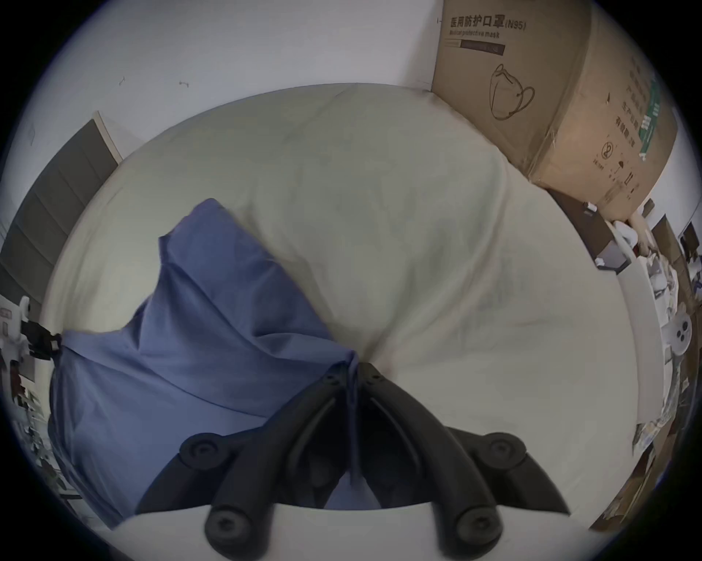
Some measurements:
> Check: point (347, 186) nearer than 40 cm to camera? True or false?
true
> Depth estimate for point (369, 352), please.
It's roughly 11.3 cm from the lens.
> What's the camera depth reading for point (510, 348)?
Maybe 11.0 cm.
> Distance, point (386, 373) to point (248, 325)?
The distance is about 8.5 cm.
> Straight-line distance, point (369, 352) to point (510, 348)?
Close to 9.8 cm.
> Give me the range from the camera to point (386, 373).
Looks like 10.7 cm.
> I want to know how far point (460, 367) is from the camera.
Roughly 10.6 cm from the viewpoint.
